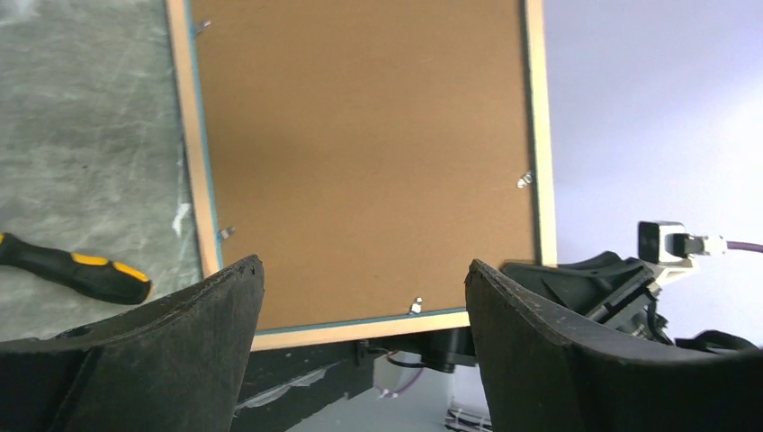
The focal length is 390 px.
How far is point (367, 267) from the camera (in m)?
0.373
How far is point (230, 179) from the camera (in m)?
0.362
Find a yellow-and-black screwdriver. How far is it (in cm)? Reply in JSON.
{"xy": [104, 279], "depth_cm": 27.7}
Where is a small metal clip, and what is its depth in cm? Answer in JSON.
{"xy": [525, 180], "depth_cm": 37.4}
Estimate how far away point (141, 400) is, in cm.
7.3
